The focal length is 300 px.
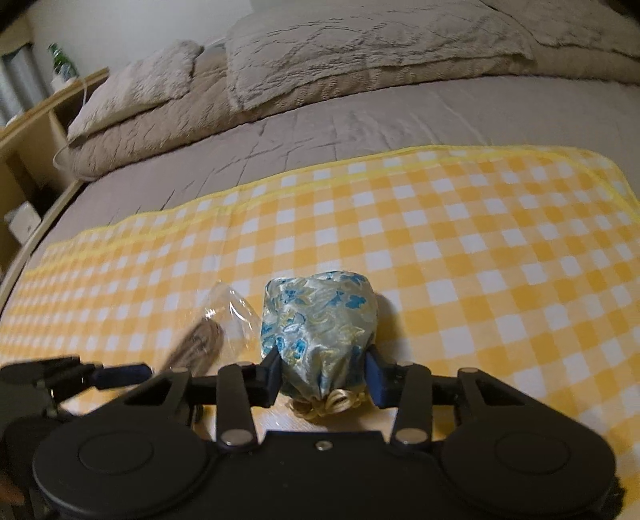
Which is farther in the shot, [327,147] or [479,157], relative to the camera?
[327,147]

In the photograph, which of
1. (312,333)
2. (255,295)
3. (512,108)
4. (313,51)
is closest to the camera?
(312,333)

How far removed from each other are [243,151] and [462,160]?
1.104 ft

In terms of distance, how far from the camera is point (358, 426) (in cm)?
14.6

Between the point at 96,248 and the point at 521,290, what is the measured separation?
0.54 metres

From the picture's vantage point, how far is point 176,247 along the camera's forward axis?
31.2 centimetres

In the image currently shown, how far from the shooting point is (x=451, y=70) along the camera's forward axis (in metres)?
0.47

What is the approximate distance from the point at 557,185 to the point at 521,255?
0.12 m

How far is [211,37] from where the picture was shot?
66.3 centimetres

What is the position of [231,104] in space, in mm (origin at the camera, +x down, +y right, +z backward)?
(-355, -195, -513)

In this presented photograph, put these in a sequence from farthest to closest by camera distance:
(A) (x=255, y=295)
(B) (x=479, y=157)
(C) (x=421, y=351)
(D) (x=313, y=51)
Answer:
(D) (x=313, y=51)
(B) (x=479, y=157)
(A) (x=255, y=295)
(C) (x=421, y=351)

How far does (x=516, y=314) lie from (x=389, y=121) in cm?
34.0

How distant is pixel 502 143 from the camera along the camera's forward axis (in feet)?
0.97

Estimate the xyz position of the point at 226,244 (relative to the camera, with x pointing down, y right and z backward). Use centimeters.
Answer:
(-3.4, -10.2, -29.1)

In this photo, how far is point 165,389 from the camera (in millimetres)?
75

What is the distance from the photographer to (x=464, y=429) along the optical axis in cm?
5.3

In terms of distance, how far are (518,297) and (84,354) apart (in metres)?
0.42

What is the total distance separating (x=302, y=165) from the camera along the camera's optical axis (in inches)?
13.97

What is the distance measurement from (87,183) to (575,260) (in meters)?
1.03

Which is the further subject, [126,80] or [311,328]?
[126,80]

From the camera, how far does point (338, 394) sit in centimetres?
12.2

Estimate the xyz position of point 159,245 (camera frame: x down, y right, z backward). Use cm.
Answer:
(-4.0, -20.8, -32.8)
